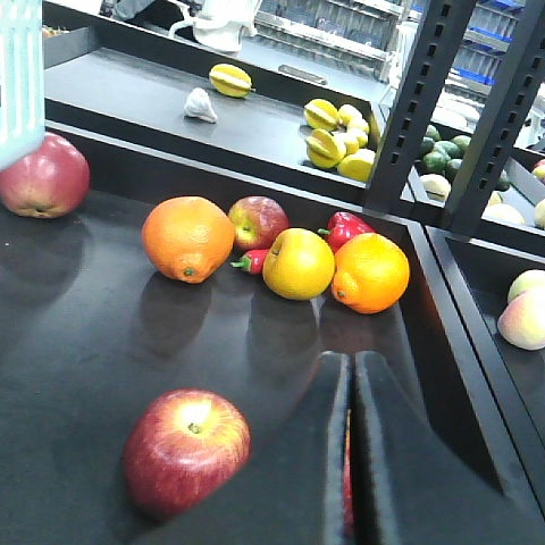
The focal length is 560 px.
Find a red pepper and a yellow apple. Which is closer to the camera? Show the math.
Red pepper: at (344, 227), depth ≈ 74.3 cm
Yellow apple: at (298, 261), depth ≈ 62.3 cm
Comparison: 62.3 < 74.3
Answer: yellow apple
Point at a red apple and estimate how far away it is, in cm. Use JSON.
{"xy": [185, 451], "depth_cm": 33.9}
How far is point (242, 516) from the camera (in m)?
0.06
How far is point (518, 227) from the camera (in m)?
0.93
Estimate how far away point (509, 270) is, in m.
0.84
